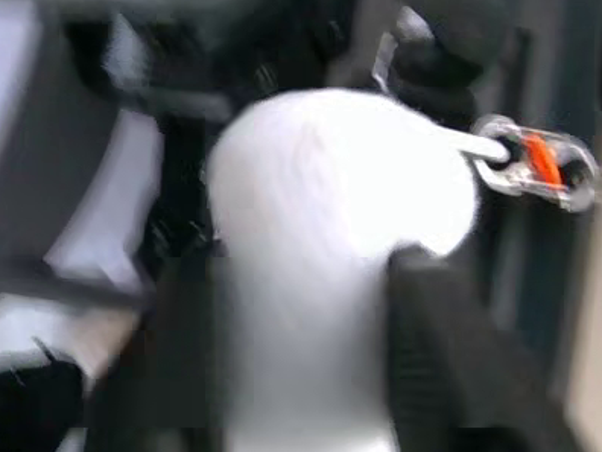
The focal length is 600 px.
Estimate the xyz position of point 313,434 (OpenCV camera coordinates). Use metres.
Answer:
(0.002, 0.030, 0.088)

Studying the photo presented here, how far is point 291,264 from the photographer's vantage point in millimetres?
86

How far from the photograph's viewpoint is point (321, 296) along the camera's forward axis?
85mm

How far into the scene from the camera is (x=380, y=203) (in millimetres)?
89

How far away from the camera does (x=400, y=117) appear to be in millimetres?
100

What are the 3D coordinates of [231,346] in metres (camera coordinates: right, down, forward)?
(-0.010, 0.017, 0.087)

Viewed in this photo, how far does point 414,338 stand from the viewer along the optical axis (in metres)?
0.07

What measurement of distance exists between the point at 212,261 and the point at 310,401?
0.080 feet

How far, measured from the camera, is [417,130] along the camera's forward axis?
101 millimetres

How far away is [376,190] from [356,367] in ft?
0.08

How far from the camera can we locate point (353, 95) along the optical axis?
0.10m

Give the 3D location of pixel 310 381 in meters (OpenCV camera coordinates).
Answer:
(0.001, 0.022, 0.086)

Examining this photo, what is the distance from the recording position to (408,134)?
9.8 centimetres

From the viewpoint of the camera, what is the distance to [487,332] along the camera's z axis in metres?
0.07

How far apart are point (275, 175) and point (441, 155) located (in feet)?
0.10
